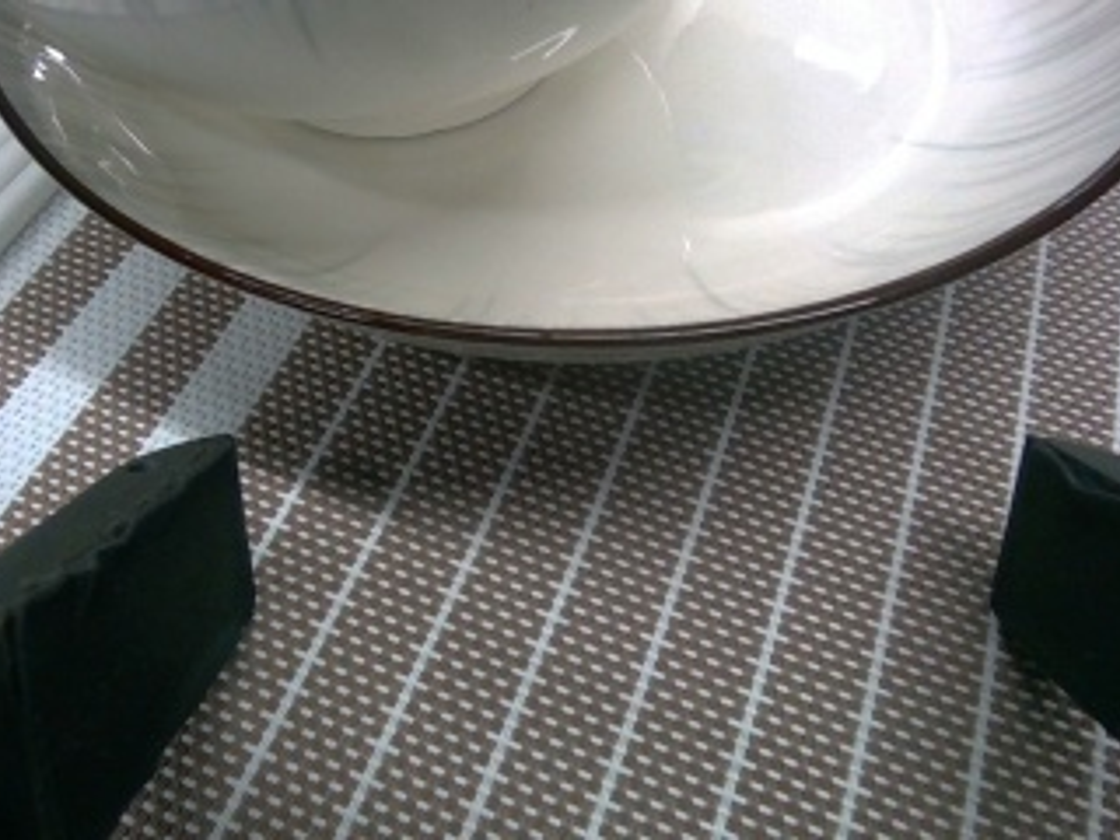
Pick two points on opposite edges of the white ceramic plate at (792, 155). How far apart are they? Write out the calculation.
Physical size ≈ 11.8 cm
Edges: (57, 178), (1118, 178)
Size in the image = 1118 − 57 = 1061 px
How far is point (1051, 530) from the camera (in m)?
0.074
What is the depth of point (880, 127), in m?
0.120
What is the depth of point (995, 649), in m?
0.091
